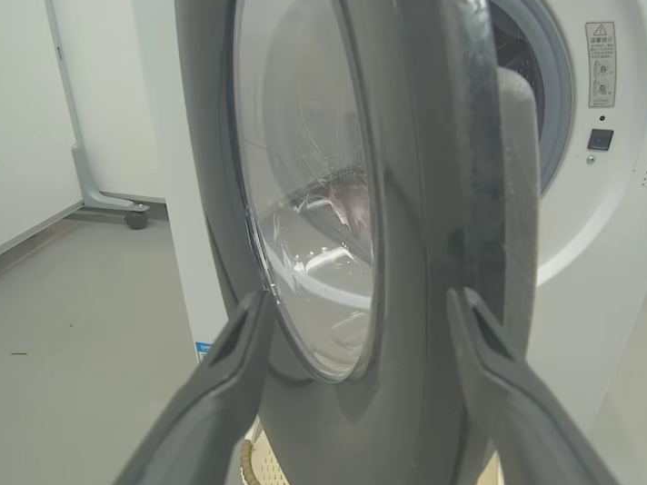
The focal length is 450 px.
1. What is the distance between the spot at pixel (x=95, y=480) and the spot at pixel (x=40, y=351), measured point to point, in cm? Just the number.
24.8
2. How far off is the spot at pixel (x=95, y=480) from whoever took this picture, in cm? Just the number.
51.4
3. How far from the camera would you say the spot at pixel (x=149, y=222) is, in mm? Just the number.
1096
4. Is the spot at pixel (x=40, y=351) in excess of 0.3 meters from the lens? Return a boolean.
true
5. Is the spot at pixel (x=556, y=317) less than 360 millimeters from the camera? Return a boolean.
false
